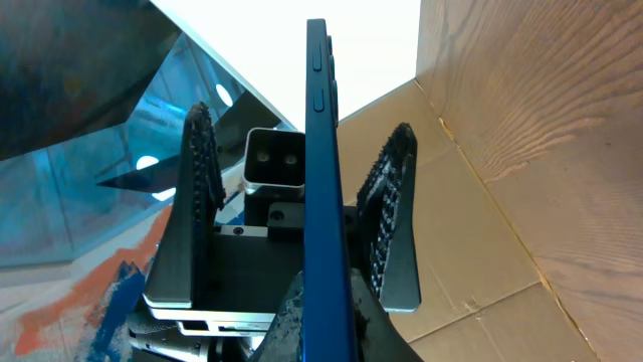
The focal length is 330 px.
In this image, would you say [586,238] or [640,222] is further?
[586,238]

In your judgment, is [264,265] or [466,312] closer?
[264,265]

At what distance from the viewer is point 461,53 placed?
1.832 ft

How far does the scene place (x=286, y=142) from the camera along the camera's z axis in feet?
0.724

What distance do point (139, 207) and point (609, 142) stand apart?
1.230m

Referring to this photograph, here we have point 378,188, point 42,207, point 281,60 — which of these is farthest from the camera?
point 42,207

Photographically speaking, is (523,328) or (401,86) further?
(401,86)

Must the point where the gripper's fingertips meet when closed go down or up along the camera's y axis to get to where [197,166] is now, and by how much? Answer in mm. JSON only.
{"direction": "up", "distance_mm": 40}

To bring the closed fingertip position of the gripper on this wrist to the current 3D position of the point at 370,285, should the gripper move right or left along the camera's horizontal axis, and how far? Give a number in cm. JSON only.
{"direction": "right", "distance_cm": 2.4}

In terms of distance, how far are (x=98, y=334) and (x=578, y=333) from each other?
1353mm

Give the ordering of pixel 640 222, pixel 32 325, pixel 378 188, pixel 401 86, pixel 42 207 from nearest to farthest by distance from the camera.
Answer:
pixel 378 188
pixel 640 222
pixel 401 86
pixel 42 207
pixel 32 325

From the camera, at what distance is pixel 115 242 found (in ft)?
3.608

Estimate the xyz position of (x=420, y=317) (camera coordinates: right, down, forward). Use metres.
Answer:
(0.261, 0.353, 0.830)

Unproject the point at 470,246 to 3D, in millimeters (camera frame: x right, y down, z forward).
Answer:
(383, 170, 818)

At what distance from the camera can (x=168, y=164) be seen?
0.984 metres

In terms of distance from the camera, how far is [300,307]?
72 millimetres

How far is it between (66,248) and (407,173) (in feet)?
4.894

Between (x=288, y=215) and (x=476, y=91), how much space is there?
1.740 feet

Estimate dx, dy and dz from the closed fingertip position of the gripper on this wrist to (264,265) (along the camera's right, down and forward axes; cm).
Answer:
(-2.6, 0.7, 6.3)

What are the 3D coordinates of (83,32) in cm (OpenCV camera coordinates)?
(-44.7, -27.9, 61.5)

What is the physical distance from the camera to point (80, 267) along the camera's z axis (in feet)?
3.691

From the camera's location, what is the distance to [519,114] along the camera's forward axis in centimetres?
48.0

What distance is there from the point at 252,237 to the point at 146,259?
1052mm

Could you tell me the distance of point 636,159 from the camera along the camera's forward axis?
319mm

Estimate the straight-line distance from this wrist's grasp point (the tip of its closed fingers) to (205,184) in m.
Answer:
0.069

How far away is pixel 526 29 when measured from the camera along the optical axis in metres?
0.370

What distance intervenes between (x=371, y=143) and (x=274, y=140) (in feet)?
2.381
